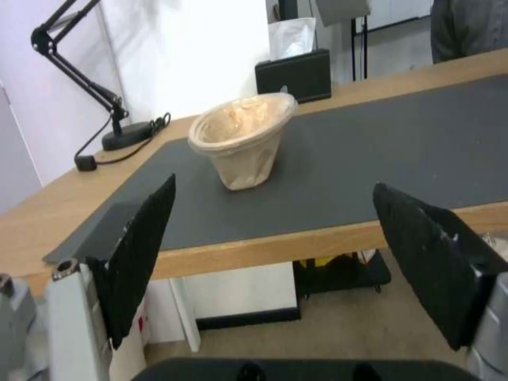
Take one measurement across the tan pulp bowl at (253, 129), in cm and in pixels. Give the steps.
True size ≈ 14.4 cm
Opposite edges: (212, 165), (292, 96)
Size in pixels = √((292 - 212)² + (165 - 96)²) = 106 px
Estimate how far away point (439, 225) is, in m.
0.086
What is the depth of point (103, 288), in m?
0.077
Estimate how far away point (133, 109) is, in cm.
90.9
